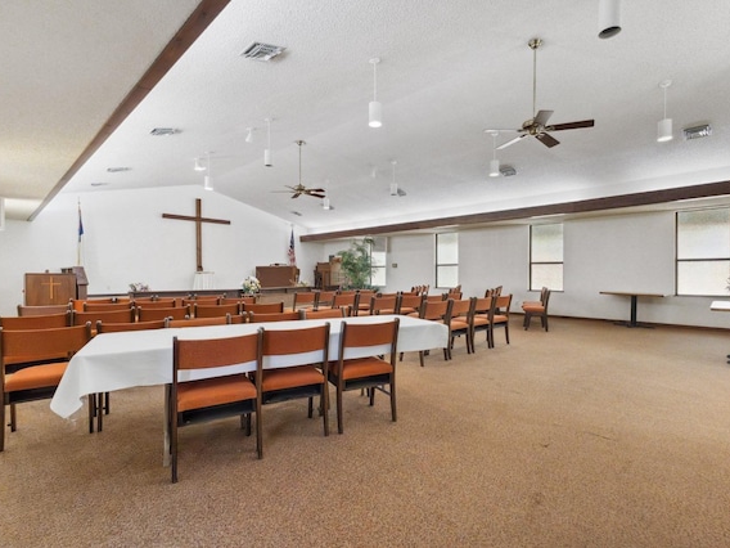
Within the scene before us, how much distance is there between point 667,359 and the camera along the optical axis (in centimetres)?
502

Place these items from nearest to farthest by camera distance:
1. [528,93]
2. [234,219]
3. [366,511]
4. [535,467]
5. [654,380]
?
[366,511], [535,467], [654,380], [528,93], [234,219]

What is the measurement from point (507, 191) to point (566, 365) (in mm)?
5258

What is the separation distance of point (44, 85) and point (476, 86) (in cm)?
453

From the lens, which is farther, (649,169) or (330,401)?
(649,169)

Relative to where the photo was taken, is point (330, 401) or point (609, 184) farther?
point (609, 184)

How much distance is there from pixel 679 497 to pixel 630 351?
13.9 feet

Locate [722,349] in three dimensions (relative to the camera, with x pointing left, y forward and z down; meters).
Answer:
(-5.37, 5.59, 1.13)

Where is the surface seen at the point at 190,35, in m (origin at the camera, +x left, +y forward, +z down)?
(1.02, 2.30, -1.40)

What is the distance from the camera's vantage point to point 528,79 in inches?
187

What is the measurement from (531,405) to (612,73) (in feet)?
13.2

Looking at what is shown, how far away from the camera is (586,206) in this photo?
7706mm

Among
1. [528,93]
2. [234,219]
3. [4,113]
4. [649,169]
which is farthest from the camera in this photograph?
[234,219]

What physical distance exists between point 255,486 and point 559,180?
8046 mm

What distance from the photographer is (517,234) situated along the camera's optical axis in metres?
10.4

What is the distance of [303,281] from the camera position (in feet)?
49.1

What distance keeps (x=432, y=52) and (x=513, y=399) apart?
3.56m

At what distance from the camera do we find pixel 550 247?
9.80 meters

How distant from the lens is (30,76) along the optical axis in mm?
2720

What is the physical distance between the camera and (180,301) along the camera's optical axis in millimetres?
5422

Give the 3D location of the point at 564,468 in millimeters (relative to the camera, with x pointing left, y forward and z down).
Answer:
(-1200, 2268, 1165)

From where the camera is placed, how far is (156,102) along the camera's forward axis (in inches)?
173

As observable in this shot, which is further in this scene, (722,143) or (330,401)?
(722,143)
